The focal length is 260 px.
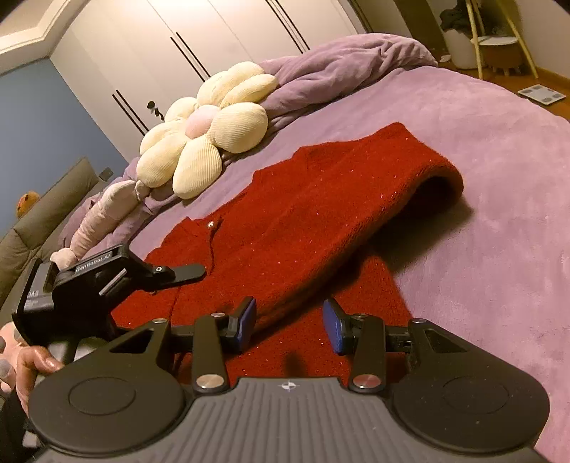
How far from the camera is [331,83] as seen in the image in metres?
0.590

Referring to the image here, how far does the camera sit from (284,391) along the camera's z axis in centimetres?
5.5

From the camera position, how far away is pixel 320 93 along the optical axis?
2.027ft

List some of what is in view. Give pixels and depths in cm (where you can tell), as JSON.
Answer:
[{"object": "cardigan", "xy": [303, 221]}, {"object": "purple blanket", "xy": [498, 178], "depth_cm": 17.9}, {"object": "crumpled purple duvet", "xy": [338, 64], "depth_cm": 57.1}, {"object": "cream flower pillow", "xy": [210, 135], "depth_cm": 71.9}]

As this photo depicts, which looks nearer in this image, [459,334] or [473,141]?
[459,334]

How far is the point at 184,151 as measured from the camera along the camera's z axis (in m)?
0.740

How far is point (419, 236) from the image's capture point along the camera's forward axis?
0.193m

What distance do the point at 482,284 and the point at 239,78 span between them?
89.7 centimetres

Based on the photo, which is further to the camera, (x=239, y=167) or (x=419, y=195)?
(x=239, y=167)

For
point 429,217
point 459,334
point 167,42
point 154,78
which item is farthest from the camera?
point 154,78

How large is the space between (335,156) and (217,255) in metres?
0.208

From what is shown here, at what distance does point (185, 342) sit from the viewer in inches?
3.42

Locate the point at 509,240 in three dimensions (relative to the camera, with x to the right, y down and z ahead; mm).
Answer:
(154, 0, 139)

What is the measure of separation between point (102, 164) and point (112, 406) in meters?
2.839

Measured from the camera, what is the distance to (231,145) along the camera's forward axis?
681mm

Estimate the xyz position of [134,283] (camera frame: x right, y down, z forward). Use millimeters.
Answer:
(-105, 29, 159)

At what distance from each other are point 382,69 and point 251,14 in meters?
1.734

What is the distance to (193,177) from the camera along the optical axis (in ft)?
2.260
